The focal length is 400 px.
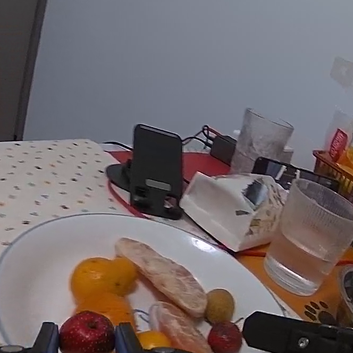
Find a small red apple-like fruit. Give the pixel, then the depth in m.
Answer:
(86, 339), 0.131 m

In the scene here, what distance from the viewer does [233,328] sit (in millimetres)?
263

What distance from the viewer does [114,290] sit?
0.243 meters

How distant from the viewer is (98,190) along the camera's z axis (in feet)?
1.487

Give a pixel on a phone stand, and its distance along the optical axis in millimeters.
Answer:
[154, 173], 458 millimeters

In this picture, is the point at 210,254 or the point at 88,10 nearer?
the point at 210,254

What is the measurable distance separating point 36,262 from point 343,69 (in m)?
0.766

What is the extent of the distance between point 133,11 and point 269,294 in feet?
3.766

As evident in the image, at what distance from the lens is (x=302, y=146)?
2.860 feet

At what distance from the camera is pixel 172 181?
1.526 feet

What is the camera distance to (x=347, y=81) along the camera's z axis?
2.563ft

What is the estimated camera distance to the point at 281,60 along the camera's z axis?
89.5 cm

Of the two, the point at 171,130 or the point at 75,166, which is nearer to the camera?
the point at 75,166

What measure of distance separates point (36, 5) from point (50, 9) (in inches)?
3.06

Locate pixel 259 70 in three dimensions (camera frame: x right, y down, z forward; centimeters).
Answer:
(21.0, -26.2, 93.7)

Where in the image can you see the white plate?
(8,266)

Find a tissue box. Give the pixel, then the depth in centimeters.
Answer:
[232,208], 40.6 centimeters

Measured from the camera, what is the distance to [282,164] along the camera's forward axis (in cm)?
55.6

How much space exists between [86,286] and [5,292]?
5.3 cm

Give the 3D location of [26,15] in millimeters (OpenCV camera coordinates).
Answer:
(-622, -742, 1580)

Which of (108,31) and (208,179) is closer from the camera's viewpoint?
(208,179)
